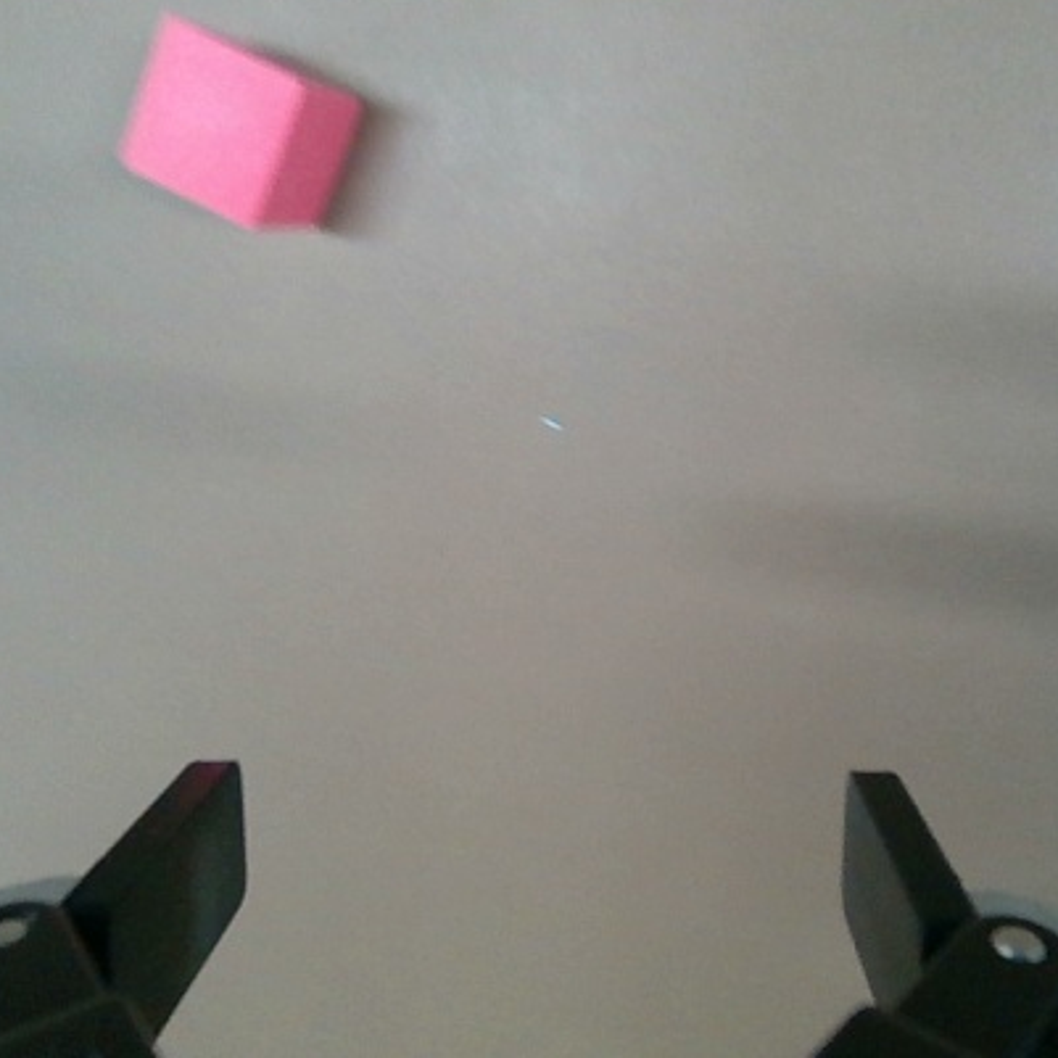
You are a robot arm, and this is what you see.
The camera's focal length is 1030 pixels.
Q1. Grasp planning: width of the red block?
A1. 64mm

Q2. For this image, determine the depth of the red block.
A2. 386mm

Q3. Please, the length of the red block?
A3. 92mm

